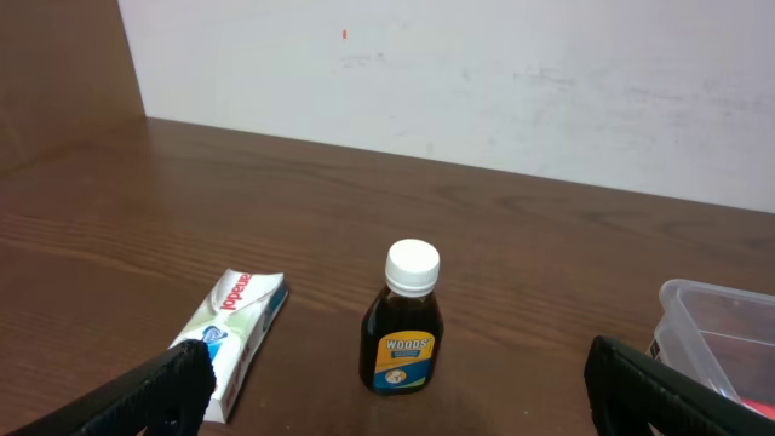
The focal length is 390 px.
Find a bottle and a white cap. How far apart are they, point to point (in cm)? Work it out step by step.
Bottle: pixel (402, 326), depth ≈ 23.1 cm
White cap: pixel (413, 254), depth ≈ 22.1 cm
Gap in the image plane ≈ 4.3 cm
Depth gap = 23.1 - 22.1 = 1.0 cm
Distance = √(gap in the image plane² + depth gap²) = √(4.3² + 1.0²) = 4.4 cm
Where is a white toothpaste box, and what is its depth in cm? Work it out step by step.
Location: (233, 319)
Edge pixels: (190, 320), (255, 352)
Apparent span = √((255 - 190)² + (352 - 320)²) = 72 px
Physical span ≈ 5.0 cm
Depth = focal length · physical span / apparent span = 390 · 5.0 / 72 = 27.1 cm
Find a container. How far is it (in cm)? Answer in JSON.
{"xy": [715, 333], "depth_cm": 25.0}
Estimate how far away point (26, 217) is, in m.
0.401
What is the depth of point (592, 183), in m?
0.583
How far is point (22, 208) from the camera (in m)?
0.413
